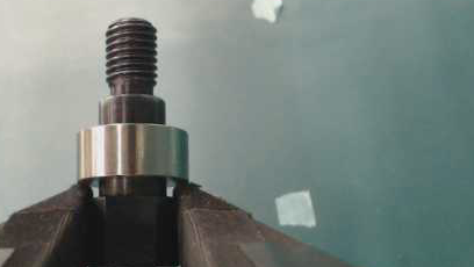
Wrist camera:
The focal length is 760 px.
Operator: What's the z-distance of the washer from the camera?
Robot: around 0.155 metres
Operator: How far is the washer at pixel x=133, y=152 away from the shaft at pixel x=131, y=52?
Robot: around 0.022 metres
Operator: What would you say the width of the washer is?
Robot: around 0.011 metres
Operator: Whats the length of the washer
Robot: around 0.023 metres
